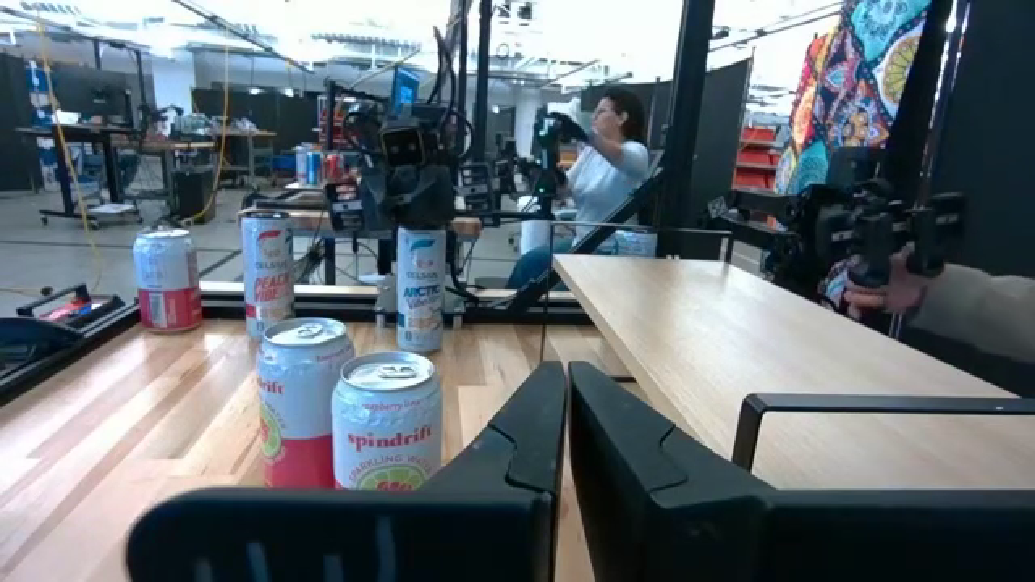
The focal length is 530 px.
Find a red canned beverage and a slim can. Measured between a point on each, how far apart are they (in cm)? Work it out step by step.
Red canned beverage: at (164, 248), depth: about 62.7 cm
Slim can: at (422, 243), depth: about 61.1 cm
Gap across the image: about 31.7 cm
Depth gap = 62.7 - 61.1 = 1.6 cm
Total distance = sqrt(gap across the image^2 + depth gap^2) = sqrt(31.7^2 + 1.6^2) = 31.7 cm
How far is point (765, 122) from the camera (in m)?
4.056
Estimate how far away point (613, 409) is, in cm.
8.1
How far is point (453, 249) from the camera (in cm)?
72.8
